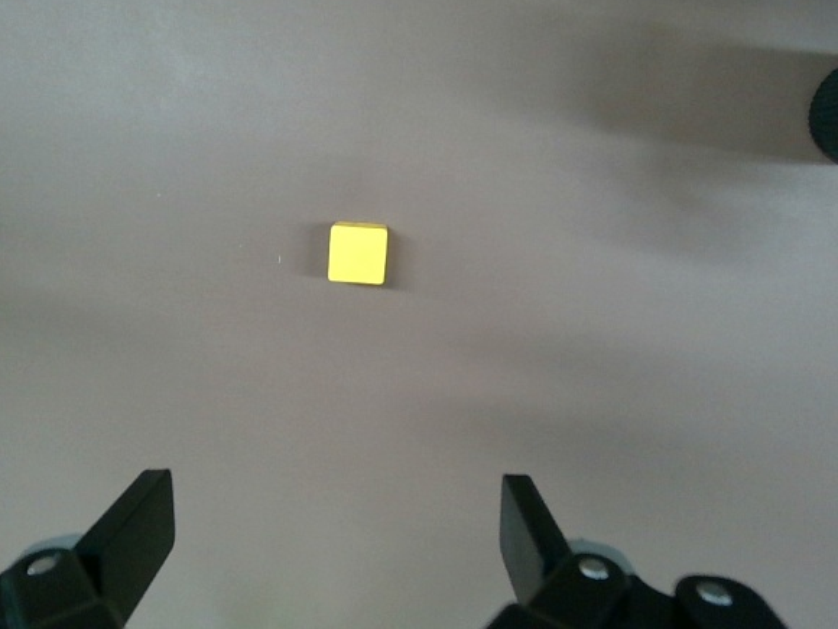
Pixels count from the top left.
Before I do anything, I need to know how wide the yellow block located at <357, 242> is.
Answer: Maybe 49 mm.
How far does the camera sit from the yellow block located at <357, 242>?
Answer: 487 mm from the camera.
